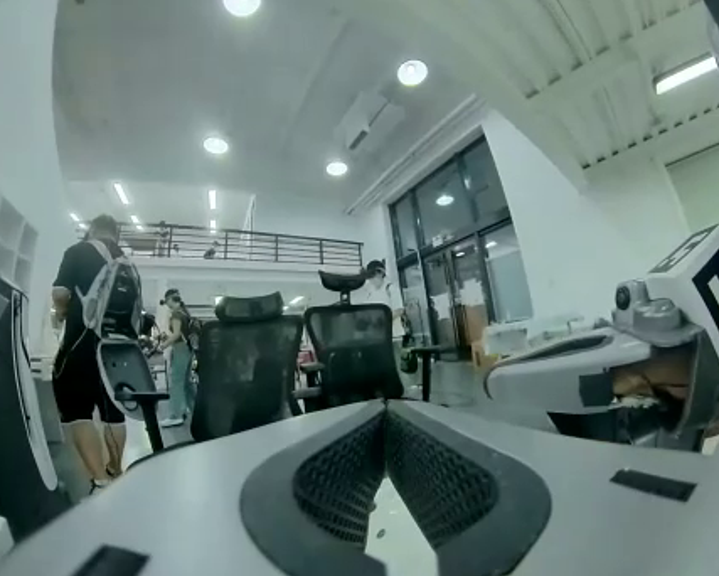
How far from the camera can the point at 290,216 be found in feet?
25.581

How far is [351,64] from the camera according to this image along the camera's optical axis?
4027 mm

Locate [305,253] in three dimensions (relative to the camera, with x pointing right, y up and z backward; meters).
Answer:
(-1.679, 1.069, -7.737)

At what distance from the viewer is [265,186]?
7.362 m

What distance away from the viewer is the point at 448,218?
235.86 inches

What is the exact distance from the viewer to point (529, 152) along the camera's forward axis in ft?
12.050

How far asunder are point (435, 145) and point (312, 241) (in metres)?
4.565

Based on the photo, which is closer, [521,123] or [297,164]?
[521,123]

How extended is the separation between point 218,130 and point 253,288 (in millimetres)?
4213

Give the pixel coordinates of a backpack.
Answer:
(115, 297)

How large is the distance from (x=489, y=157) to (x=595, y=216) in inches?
115.28

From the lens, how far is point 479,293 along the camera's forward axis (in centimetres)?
514.4

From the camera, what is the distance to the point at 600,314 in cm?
280.1

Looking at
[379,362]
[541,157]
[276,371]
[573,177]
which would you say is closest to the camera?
[276,371]

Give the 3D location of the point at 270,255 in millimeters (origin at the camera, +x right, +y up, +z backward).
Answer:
(-2629, 954, -7220)

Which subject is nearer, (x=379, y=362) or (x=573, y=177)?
(x=379, y=362)

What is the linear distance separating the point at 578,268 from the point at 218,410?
4.608 m

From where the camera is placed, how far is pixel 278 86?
434.5 cm
